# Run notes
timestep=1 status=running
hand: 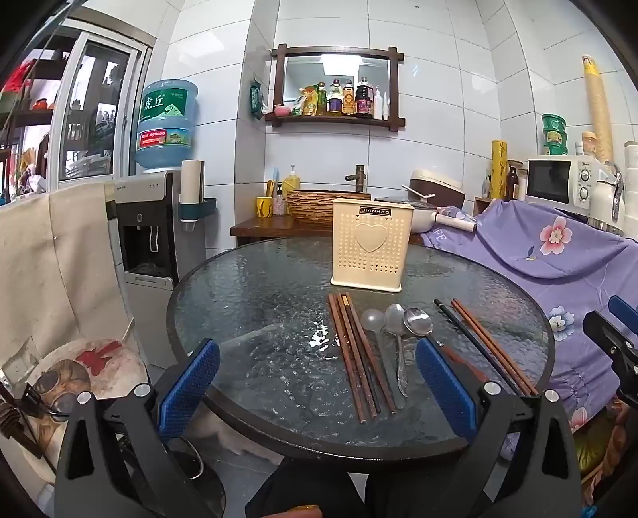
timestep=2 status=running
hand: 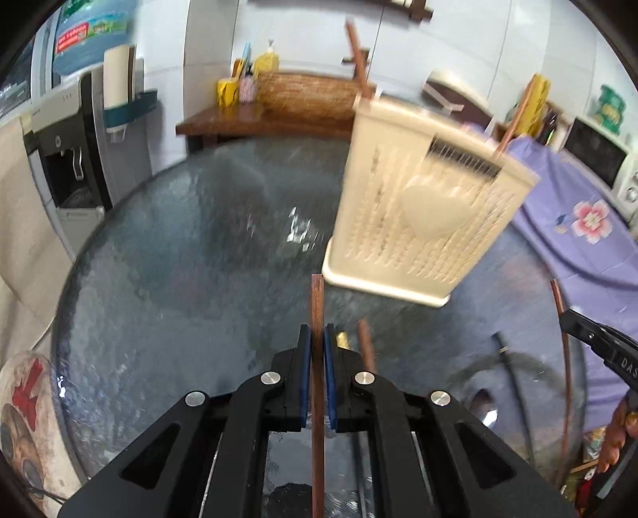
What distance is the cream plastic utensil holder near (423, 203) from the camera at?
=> around 0.153 meters
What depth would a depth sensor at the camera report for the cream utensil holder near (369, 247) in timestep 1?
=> around 0.419 meters
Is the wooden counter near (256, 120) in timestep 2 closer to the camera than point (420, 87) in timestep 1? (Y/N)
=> Y
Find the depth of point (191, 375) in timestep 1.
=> around 0.079 meters
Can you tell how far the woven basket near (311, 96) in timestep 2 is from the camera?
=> around 0.538 meters
